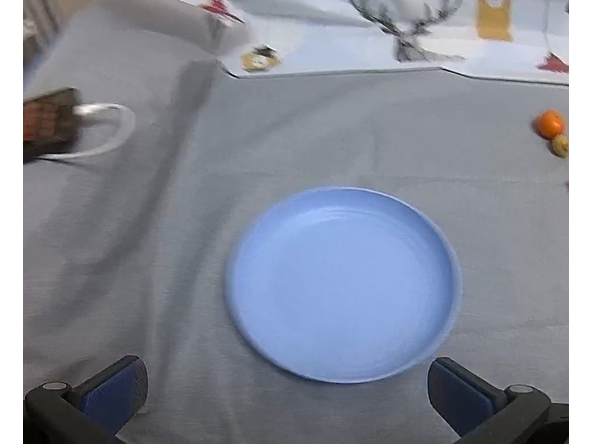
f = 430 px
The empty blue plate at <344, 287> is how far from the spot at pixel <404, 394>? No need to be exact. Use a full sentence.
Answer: The distance of the spot at pixel <404, 394> from the empty blue plate at <344, 287> is about 11 cm.
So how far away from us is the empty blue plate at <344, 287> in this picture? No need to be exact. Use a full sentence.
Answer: The distance from the camera to the empty blue plate at <344, 287> comes out to 37 cm.
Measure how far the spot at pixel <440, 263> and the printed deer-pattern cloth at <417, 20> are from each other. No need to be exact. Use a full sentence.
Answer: The direct distance between the spot at pixel <440, 263> and the printed deer-pattern cloth at <417, 20> works out to 46 cm.
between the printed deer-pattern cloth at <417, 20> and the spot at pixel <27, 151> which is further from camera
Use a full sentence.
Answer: Seen from the camera, of the printed deer-pattern cloth at <417, 20> and the spot at pixel <27, 151> the further one is the printed deer-pattern cloth at <417, 20>.
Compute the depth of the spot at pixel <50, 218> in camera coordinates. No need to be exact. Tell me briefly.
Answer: The depth of the spot at pixel <50, 218> is 27 cm.
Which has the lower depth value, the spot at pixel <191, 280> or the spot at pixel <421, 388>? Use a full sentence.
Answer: Of the spot at pixel <421, 388> and the spot at pixel <191, 280>, the one nearer the lens is the spot at pixel <421, 388>.
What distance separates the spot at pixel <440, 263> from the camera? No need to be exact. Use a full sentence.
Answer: The estimated depth of the spot at pixel <440, 263> from the camera is 36 cm.
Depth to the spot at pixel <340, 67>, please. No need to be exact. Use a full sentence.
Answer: The distance from the camera to the spot at pixel <340, 67> is 60 cm.
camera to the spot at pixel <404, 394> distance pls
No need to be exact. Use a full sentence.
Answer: As far as I can tell, the spot at pixel <404, 394> is 31 cm from the camera.
